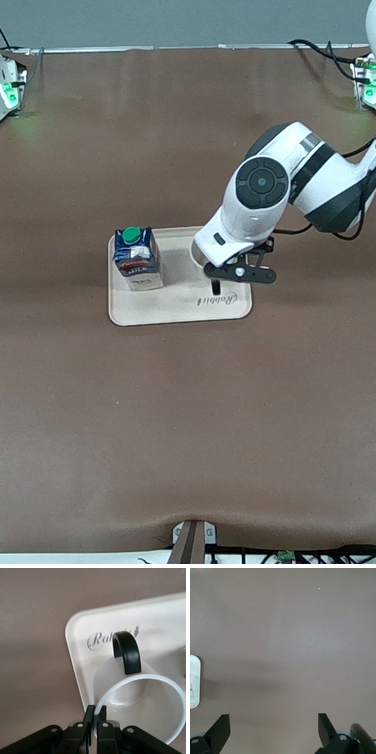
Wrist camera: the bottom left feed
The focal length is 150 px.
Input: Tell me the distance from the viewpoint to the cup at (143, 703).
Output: Around 0.210 m
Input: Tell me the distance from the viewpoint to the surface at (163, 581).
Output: Around 0.218 m
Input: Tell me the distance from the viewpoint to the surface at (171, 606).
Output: Around 0.225 m
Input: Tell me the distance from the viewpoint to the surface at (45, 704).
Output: Around 0.283 m
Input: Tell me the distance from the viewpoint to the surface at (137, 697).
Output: Around 0.221 m
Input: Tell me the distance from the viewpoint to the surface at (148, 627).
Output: Around 0.235 m
